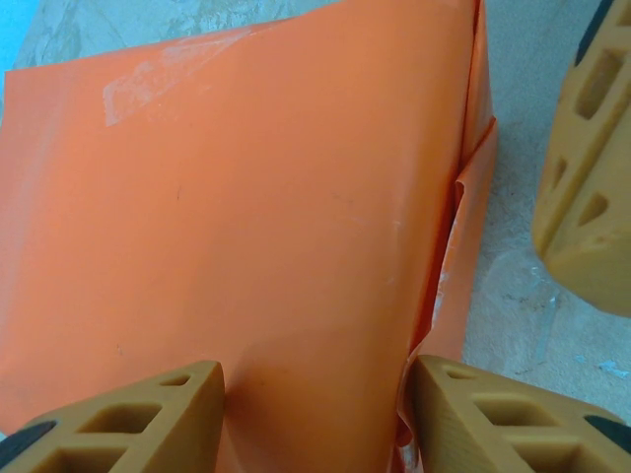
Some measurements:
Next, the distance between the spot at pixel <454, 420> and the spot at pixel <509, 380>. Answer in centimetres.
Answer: 1.8 centimetres
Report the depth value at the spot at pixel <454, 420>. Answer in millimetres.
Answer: 66 millimetres
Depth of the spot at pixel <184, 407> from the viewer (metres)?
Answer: 0.069 metres
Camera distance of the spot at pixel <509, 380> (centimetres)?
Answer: 7.6 centimetres
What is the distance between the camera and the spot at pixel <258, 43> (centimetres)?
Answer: 10.9 centimetres
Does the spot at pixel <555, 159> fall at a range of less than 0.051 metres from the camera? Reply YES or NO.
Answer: NO
